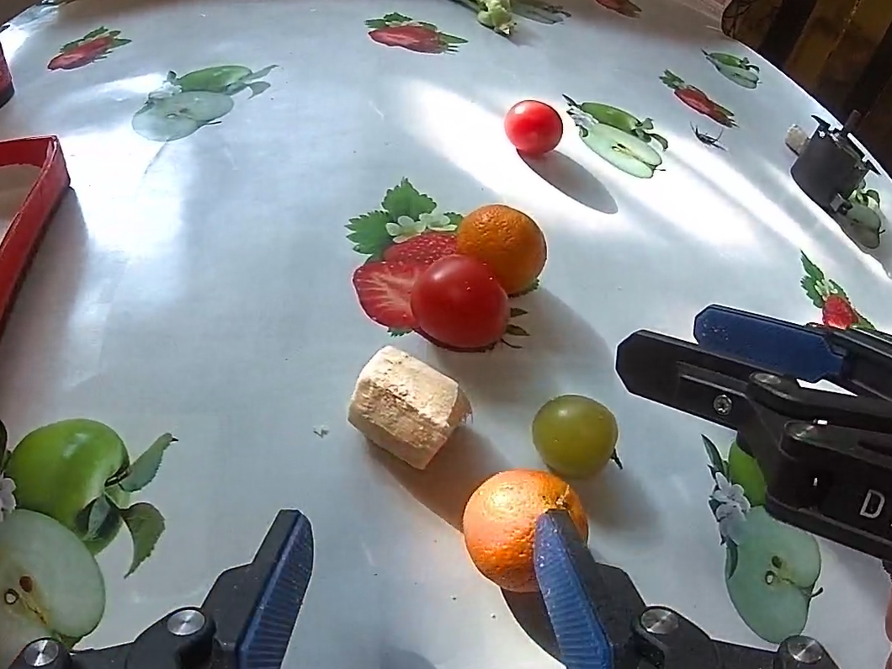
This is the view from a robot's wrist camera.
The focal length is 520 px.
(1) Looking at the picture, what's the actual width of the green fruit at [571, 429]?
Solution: approximately 2.7 centimetres
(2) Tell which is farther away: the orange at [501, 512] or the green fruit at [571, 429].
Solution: the green fruit
